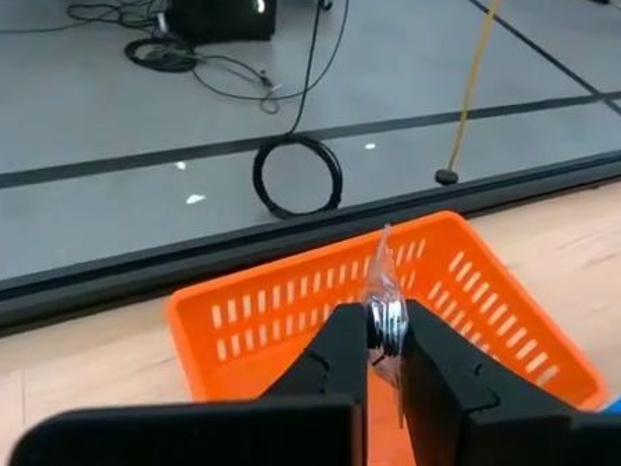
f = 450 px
How far into the scene is the spot at (245, 71), counting from the camera? Round it.
Approx. 7 ft
How far is the spot at (594, 87) from where the picture was taken? Round it.
Approx. 8 ft
The orange tray located at (310, 309) to the spot at (594, 87), how far? Round it.
Approx. 9 ft
Along the viewing direction, how far away is the spot at (365, 176)? Round it.
Approx. 5 ft
is the small silvery stick located at (383, 313) nearer to camera compared to the orange tray located at (310, 309)
(Y/N)
Y
Pick the nearer of the spot at (573, 291) and the spot at (284, 362).
The spot at (284, 362)
Measure the straight-line distance from the small silvery stick located at (383, 313) to the spot at (365, 176). Round it.
Approx. 5 ft
